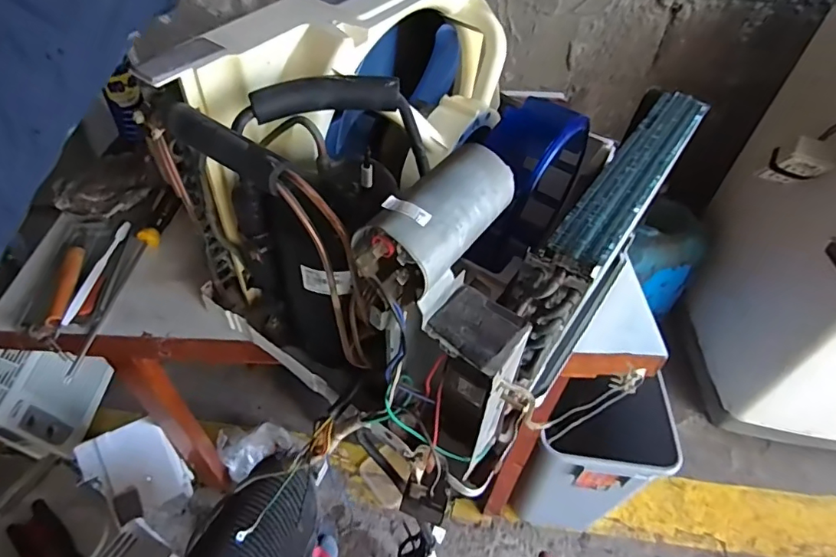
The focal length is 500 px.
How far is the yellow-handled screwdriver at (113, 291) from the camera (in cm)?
61.8
